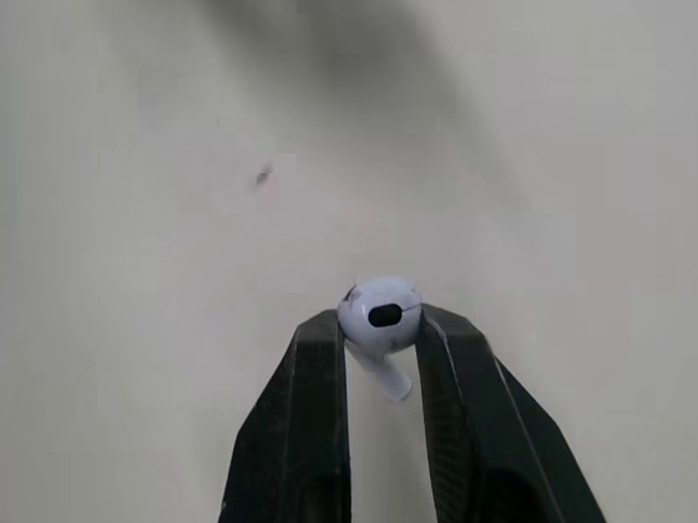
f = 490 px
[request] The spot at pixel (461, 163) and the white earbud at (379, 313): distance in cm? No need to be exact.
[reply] 10
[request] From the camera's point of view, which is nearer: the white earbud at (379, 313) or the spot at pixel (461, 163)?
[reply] white earbud at (379, 313)
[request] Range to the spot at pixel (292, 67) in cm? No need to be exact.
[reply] 18
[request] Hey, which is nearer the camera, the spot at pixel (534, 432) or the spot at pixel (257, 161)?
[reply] spot at pixel (534, 432)
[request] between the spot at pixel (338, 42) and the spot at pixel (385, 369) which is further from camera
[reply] spot at pixel (338, 42)
